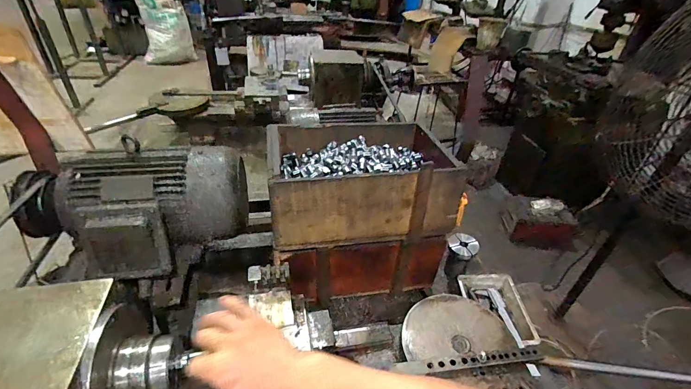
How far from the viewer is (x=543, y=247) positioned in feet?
6.582

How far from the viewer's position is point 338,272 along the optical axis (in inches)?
28.10

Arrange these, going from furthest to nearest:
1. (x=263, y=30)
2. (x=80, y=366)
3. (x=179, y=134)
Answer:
(x=263, y=30) > (x=179, y=134) > (x=80, y=366)

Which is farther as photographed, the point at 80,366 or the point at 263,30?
the point at 263,30

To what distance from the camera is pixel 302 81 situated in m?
1.281

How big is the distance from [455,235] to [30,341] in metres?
0.745

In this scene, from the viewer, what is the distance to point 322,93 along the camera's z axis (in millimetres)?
1271

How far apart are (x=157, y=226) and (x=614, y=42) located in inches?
94.17

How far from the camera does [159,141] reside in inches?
51.45

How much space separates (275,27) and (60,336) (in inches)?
106.41

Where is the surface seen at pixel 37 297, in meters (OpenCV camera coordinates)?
(-0.348, 0.117, 0.405)

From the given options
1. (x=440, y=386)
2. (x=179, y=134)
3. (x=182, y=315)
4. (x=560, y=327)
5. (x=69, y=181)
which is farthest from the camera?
(x=560, y=327)

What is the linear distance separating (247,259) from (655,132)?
1.555 metres

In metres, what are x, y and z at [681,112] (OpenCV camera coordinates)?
(0.995, -0.242, 0.975)

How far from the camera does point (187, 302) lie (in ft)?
2.503

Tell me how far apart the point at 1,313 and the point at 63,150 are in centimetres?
57.4

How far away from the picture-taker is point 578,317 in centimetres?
161.1

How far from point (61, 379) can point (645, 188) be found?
186.5 cm

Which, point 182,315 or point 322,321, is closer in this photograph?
point 322,321

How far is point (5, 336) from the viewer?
0.362m

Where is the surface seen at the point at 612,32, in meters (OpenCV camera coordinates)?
(1.473, -0.892, 1.851)

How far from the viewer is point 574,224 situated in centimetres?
195.3

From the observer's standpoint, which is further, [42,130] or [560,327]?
[560,327]
